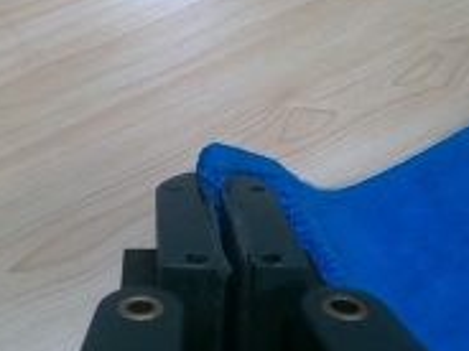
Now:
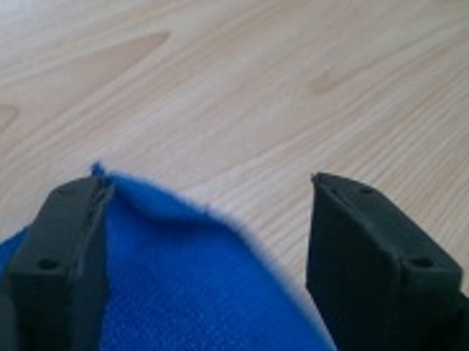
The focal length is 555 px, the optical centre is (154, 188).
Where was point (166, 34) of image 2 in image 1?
out of view
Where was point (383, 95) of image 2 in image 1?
out of view
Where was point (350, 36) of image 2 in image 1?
out of view
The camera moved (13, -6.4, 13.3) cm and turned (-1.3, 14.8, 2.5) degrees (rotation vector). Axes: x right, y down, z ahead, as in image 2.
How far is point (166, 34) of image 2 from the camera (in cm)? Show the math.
Same point in image 1: out of view, so can't triangulate
Estimated depth ≈ 22.0 cm
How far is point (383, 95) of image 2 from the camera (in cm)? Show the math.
Same point in image 1: out of view, so can't triangulate
Estimated depth ≈ 23.8 cm
